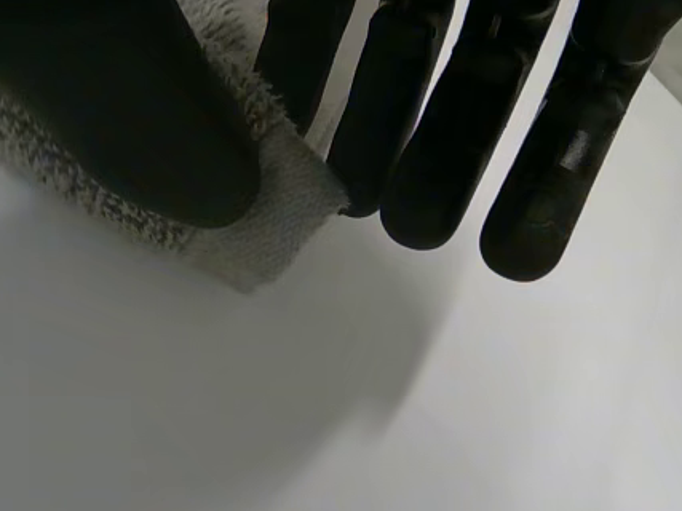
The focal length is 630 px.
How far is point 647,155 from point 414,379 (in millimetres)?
323

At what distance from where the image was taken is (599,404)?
0.216 meters

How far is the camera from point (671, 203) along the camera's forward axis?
384mm

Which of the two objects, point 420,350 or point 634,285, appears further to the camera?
point 634,285

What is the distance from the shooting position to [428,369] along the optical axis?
0.175m

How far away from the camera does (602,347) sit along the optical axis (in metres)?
0.233

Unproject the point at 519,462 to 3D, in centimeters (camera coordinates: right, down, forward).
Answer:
(5.1, 5.9, 18.1)

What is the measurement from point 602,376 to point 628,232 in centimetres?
11.1

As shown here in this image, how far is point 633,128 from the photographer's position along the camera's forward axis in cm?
43.5

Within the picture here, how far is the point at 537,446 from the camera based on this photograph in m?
0.188

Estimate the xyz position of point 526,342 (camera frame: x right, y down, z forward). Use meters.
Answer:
(0.061, 0.029, 0.207)

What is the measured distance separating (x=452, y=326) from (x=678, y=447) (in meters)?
0.115

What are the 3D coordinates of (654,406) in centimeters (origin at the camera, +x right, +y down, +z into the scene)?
(11.8, 5.7, 23.8)

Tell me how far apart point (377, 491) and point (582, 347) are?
111 millimetres

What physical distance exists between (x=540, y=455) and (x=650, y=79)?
487 millimetres

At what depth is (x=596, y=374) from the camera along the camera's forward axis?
0.730 feet

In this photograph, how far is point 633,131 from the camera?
0.432m

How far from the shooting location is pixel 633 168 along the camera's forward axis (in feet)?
1.247

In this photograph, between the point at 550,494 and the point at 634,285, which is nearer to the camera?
the point at 550,494

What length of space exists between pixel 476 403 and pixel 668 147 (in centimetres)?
37.0
